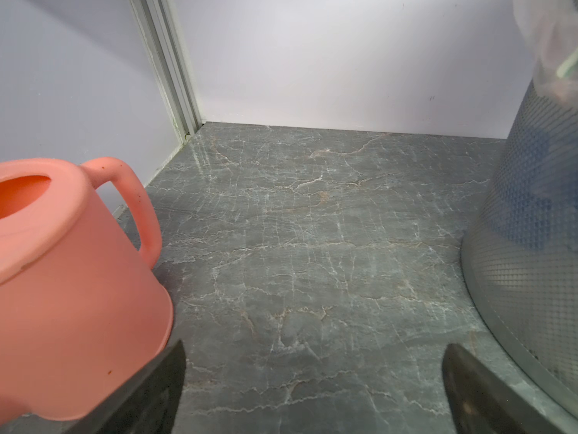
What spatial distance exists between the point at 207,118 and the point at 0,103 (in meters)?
0.265

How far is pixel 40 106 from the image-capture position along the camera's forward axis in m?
0.269

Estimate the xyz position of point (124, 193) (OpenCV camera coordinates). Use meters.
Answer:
(-0.120, -0.016, 0.199)

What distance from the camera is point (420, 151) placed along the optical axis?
1.158 feet

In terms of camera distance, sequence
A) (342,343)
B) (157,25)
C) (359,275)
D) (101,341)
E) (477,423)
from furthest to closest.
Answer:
(157,25) > (359,275) > (342,343) > (101,341) > (477,423)

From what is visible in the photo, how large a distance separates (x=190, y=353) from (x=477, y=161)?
1.257 ft

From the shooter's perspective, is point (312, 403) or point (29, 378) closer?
point (29, 378)

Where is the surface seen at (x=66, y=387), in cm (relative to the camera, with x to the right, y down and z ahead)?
(-11.8, 8.5, 14.8)

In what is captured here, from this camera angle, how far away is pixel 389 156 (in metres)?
0.348

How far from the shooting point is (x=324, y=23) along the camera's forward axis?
34.7 cm

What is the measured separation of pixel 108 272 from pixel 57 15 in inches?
11.39

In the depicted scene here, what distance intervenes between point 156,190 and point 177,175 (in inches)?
1.30

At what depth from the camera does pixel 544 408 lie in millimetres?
151

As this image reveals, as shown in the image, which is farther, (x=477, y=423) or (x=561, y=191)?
(x=561, y=191)

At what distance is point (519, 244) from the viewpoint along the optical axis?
15.3 cm

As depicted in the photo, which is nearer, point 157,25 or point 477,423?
point 477,423

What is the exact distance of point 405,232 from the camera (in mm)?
255

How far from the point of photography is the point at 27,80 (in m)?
0.258

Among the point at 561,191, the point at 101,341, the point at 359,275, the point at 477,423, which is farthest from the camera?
the point at 359,275

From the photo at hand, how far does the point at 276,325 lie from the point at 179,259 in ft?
0.371

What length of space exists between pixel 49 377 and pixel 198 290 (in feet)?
0.330

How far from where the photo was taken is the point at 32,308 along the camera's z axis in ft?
0.385

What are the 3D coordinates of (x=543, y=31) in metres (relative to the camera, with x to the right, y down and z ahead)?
(0.118, -0.080, 0.112)
